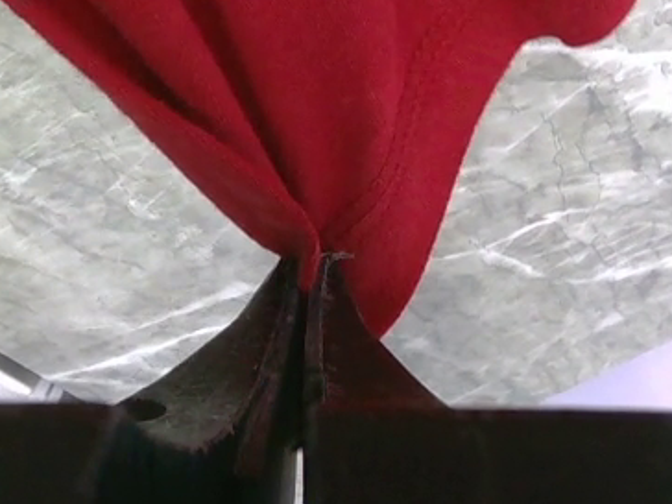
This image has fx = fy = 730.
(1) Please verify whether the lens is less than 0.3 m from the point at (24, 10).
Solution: Yes
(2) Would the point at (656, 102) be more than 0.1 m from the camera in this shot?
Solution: Yes
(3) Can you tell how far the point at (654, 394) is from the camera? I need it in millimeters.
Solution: 318 mm from the camera.
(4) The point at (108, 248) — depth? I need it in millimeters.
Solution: Depth: 188 mm.
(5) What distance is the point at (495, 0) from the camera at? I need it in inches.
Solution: Close to 5.9 in.
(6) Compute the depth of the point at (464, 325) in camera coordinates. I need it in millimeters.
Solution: It's roughly 252 mm from the lens.
